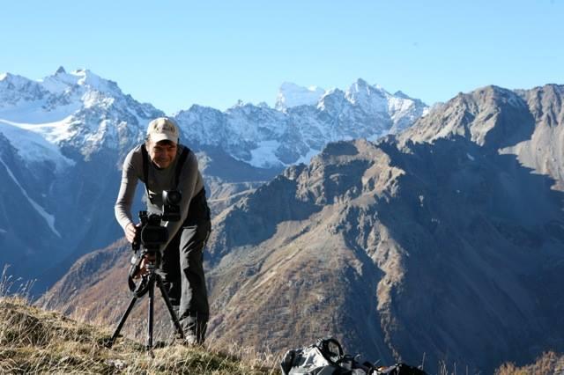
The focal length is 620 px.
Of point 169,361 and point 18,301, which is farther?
point 18,301

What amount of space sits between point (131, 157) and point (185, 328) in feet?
8.35

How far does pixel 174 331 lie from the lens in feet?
28.3

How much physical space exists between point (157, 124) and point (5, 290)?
13.1ft

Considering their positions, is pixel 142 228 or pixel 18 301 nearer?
pixel 142 228

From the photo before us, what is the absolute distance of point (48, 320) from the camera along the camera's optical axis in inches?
340

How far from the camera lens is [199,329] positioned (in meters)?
8.84

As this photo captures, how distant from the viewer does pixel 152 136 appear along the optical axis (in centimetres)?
821

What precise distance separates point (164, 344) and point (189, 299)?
35.1 inches

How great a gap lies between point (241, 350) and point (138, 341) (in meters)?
1.50

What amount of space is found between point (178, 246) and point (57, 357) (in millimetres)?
3193

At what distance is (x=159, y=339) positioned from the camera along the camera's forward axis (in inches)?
334

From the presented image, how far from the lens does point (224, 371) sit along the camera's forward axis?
718cm

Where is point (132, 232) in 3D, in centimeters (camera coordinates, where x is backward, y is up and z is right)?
(-759, -55, -182)

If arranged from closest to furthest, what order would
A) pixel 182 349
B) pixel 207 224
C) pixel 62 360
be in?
pixel 62 360, pixel 182 349, pixel 207 224

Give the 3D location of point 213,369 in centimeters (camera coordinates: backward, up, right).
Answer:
(-728, -212, -80)

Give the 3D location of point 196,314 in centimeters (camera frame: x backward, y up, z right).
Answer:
(-897, -183, -124)

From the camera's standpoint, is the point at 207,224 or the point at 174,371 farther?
the point at 207,224

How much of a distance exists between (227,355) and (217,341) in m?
1.44

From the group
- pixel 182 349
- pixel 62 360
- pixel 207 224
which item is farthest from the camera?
pixel 207 224

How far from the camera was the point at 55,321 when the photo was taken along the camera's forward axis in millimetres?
8672

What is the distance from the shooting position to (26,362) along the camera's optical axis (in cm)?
623

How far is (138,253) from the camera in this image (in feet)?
25.7
